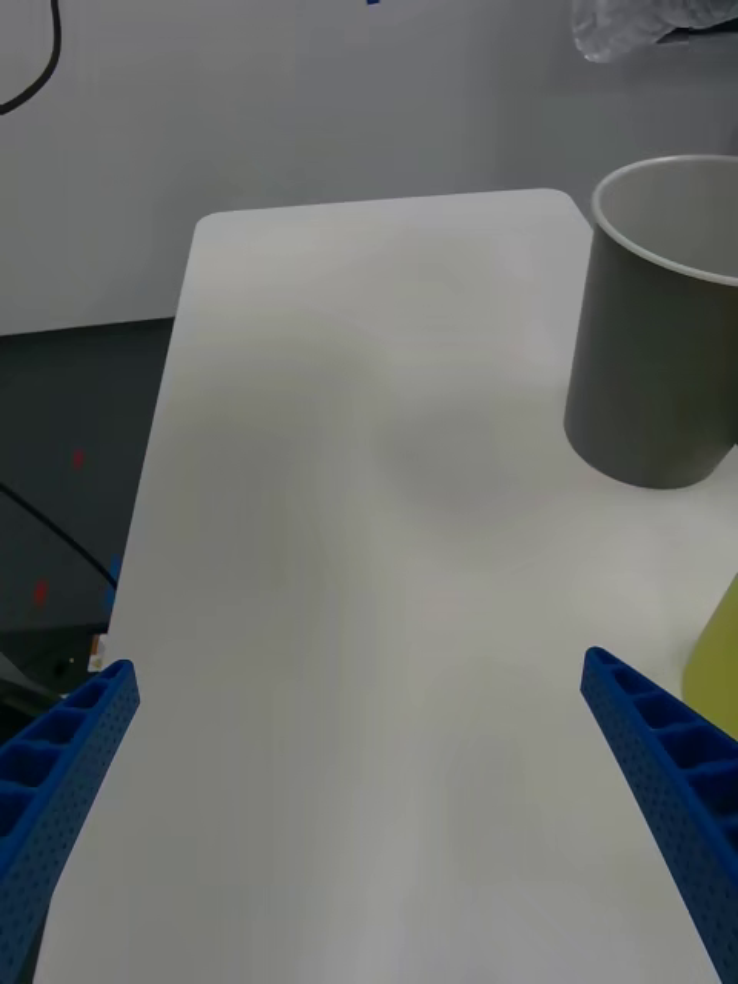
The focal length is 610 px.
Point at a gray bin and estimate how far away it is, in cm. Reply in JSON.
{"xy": [654, 348], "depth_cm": 44.8}
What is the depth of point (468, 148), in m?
1.679
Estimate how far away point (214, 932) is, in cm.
33.8
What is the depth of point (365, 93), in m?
1.514
